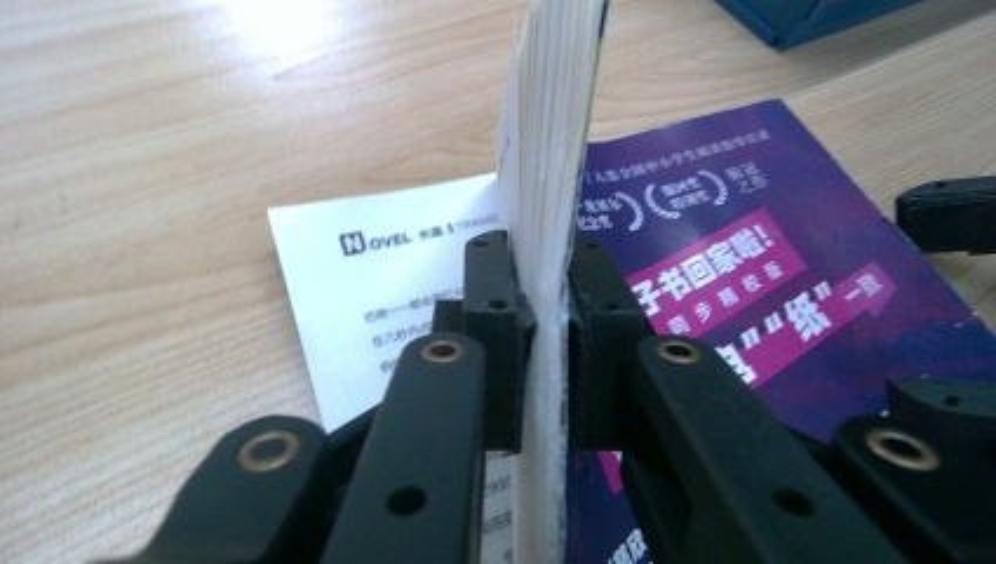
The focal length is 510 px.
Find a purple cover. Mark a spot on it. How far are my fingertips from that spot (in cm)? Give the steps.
Where the fingertips would meet: at (520, 259), depth ≈ 10.8 cm
Purple cover: at (769, 266), depth ≈ 14.9 cm
Ahead = object depth − fingertip depth = 14.9 − 10.8 = 4.1 cm
Right of the fingertips ≈ 7.5 cm
Down from the fingertips ≈ 0.0 cm
Straight-line distance = √(ahead² + right² + down²) = √(4.1² + 7.5² + 0.0²) = 8.5 cm
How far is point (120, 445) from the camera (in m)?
0.11
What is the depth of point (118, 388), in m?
0.12
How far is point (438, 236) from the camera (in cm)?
14.5
